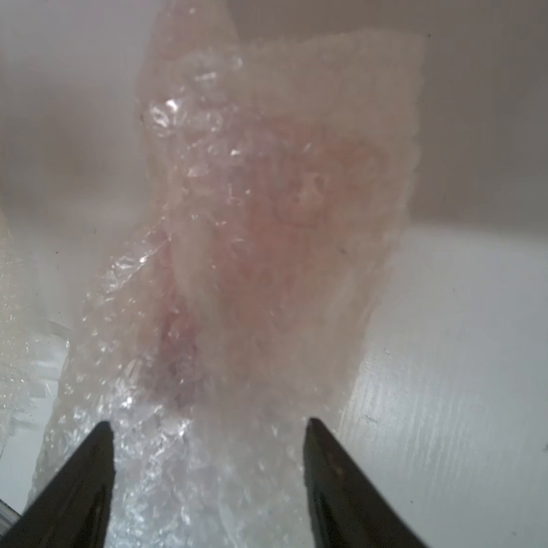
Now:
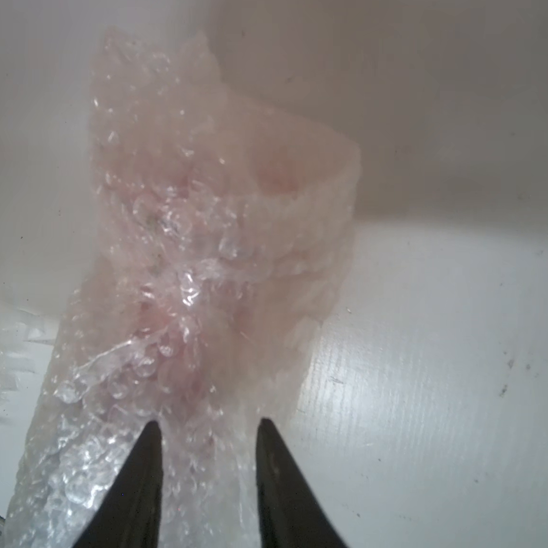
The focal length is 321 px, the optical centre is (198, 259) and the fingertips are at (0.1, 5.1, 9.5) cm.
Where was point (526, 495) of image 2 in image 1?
out of view
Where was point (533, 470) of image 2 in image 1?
out of view
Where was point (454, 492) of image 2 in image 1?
[489, 543]
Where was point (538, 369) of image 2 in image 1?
out of view
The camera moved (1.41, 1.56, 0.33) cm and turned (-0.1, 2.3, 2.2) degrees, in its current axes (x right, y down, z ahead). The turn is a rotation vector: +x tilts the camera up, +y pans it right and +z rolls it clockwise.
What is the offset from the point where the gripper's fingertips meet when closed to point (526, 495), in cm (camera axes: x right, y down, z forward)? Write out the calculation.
In image 1: out of view, so can't triangulate
Estimated depth ≈ 14.7 cm
Right of the camera ≈ 15.1 cm
Down from the camera ≈ 10.1 cm
From the fingertips = (right, down, depth) - fingertips = (15.1, 10.1, 14.7) - (0.1, 5.1, 9.5) = (15.0, 5.0, 5.2) cm
Between the fingers? no
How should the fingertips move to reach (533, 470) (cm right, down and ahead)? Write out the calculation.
In image 1: out of view, so can't triangulate
Estimated depth ≈ 14.4 cm
Right of the camera ≈ 15.1 cm
Down from the camera ≈ 8.9 cm
From the fingertips = (right, down, depth) - fingertips = (15.1, 8.9, 14.4) - (0.1, 5.1, 9.5) = (15.0, 3.8, 4.9) cm
Between the fingers? no
